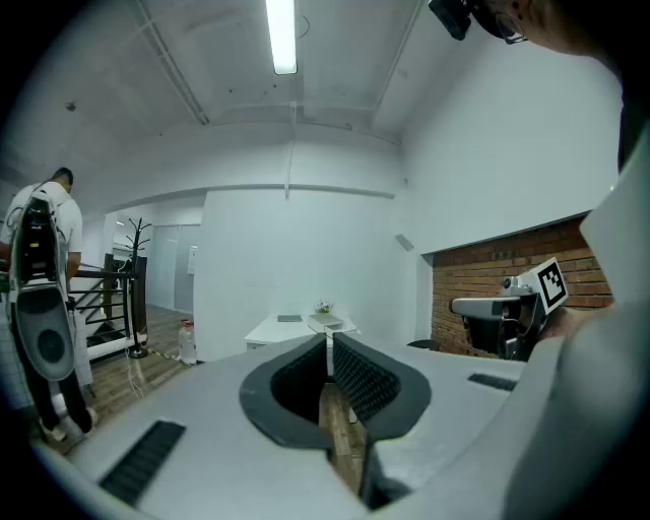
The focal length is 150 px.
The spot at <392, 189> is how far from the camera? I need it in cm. 167.1 centimeters
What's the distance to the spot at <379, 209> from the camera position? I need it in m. 1.687 meters
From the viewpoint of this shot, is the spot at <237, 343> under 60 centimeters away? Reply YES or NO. NO
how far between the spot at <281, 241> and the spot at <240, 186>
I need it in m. 0.844 meters
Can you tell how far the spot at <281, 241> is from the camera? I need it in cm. 155.0 centimeters
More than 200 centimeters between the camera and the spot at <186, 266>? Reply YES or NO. YES
